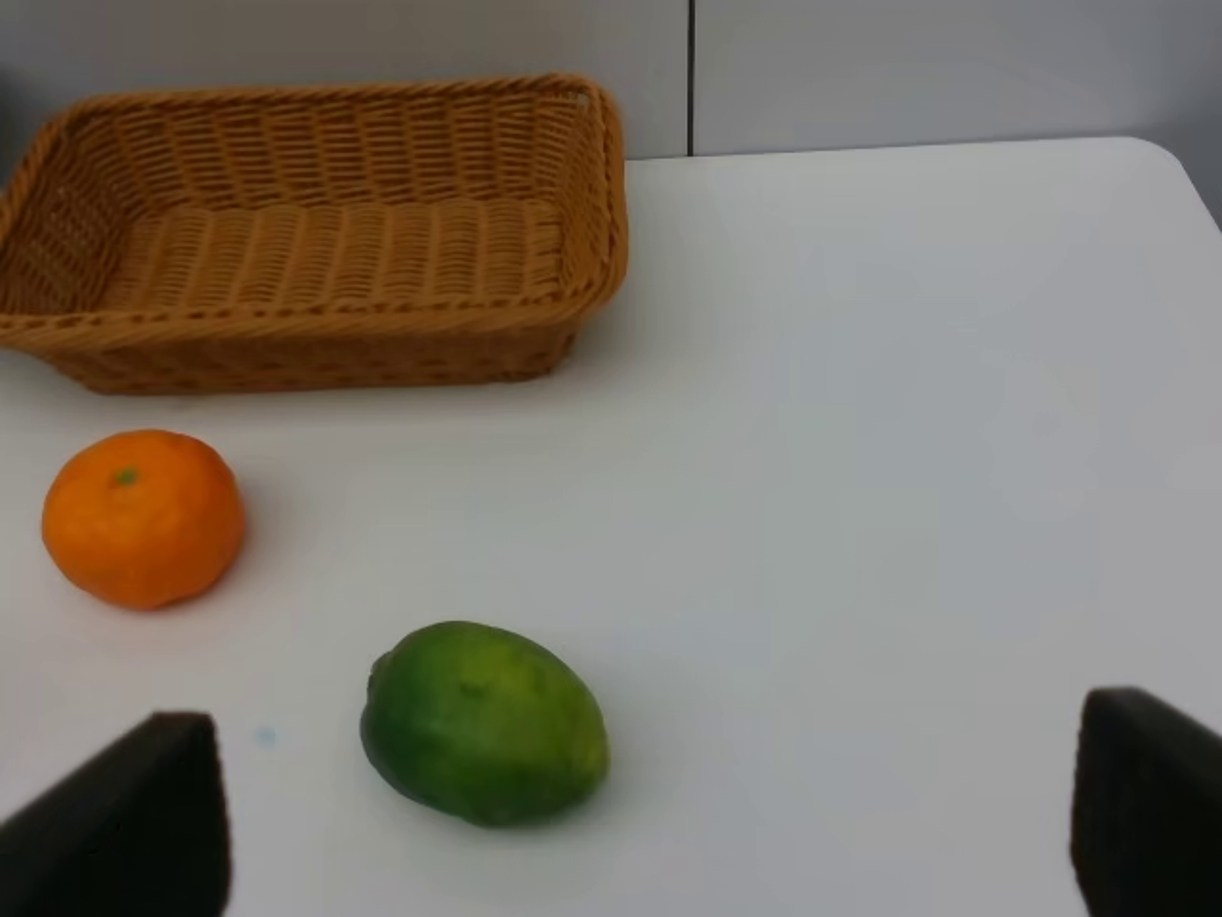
the green fruit_width ... 3in
range the green fruit @ x=485, y=723 to the whole tan basket @ x=316, y=230 ... 14in
the green fruit vs the whole tan basket farther ... the whole tan basket
